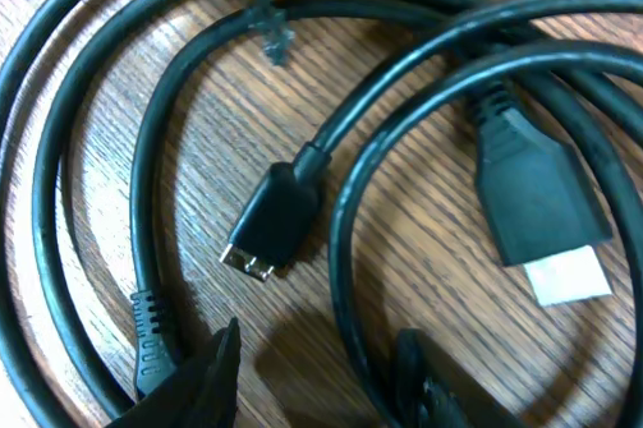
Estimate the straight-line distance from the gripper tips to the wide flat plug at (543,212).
5.7 cm
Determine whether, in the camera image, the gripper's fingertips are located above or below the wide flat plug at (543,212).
below
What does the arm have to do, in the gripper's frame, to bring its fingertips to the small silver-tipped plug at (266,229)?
left by 1.3 cm, then up by 2.5 cm, then forward by 1.2 cm
